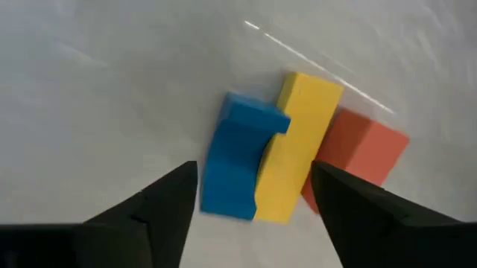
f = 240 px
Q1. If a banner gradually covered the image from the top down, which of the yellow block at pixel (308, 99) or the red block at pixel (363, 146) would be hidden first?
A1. The yellow block

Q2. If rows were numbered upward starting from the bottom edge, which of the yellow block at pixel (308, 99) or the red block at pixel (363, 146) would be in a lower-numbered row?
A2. The red block

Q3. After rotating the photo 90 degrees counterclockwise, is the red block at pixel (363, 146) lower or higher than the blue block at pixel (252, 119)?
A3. Higher

